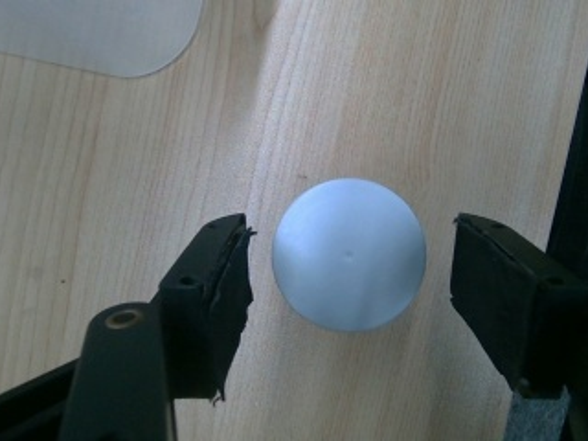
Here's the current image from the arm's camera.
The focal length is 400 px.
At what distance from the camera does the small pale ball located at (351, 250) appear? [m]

0.103 m

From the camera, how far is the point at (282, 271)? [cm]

10.4 cm

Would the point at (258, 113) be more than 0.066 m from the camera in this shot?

yes

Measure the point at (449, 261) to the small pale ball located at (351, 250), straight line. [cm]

6.7 cm

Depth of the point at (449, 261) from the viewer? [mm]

151 mm

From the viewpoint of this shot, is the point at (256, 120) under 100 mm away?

no

